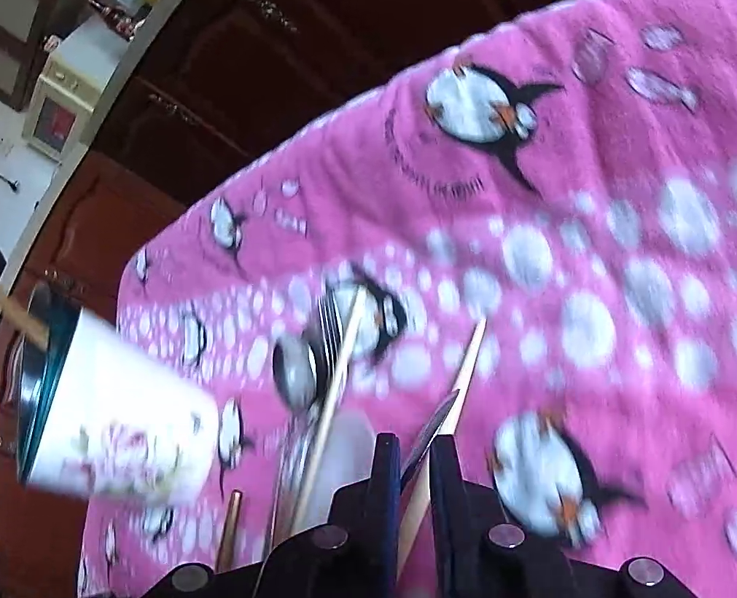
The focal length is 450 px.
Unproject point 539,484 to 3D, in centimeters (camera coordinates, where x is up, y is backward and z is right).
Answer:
(-5.6, -12.1, 5.1)

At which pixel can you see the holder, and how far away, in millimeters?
(123,430), 219 millimeters

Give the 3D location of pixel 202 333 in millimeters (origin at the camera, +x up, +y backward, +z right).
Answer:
(-25, -331, -129)

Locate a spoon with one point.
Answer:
[434,427]

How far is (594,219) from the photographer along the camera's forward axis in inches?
5.38

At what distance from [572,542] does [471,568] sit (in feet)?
0.19

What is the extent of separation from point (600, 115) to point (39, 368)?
10.96 inches

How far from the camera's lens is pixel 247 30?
2.538 ft

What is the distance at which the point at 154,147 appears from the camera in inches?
44.35

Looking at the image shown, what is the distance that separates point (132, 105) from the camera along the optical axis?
3.240 ft

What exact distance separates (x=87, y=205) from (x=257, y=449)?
1.25 meters

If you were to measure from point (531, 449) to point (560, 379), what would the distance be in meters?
0.02

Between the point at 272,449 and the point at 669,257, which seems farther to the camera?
the point at 272,449

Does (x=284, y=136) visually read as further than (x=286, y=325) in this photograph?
Yes

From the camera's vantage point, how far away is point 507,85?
0.486 feet

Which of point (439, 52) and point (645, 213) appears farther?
point (439, 52)

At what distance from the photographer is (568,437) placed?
12.1cm

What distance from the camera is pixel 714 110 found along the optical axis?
0.10 meters

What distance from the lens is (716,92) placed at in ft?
0.32
